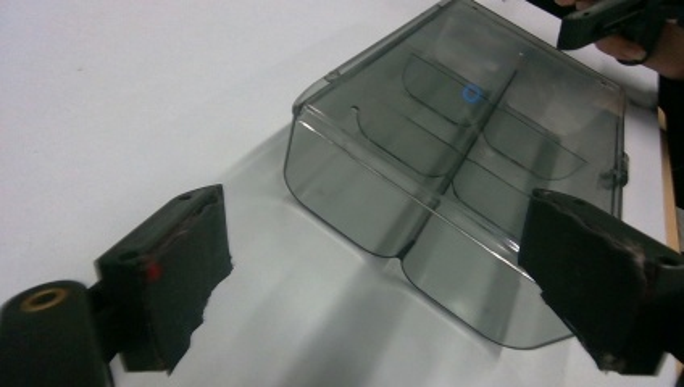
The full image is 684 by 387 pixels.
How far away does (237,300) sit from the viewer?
0.126 meters

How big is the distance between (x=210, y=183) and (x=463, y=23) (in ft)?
0.646

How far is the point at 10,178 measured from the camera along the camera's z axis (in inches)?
5.14

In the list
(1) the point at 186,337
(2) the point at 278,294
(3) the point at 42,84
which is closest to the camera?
(1) the point at 186,337

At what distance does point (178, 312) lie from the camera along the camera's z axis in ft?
0.238

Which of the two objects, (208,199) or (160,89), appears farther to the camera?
(160,89)

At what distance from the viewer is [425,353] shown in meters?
0.133

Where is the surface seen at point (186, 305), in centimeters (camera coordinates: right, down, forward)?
(-3.4, 2.4, 7.6)

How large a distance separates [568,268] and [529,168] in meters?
0.157

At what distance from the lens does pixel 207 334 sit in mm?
117

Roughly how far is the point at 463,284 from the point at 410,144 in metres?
0.084

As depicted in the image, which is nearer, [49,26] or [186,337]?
[186,337]

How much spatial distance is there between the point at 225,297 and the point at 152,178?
0.061m

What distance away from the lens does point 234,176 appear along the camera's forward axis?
158 mm

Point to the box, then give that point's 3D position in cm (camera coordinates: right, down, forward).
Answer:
(450,152), at (6.4, -2.4, 20.5)

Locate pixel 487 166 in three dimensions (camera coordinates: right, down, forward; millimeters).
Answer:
(86, -16, 207)

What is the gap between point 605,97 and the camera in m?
0.221

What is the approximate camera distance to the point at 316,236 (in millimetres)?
151
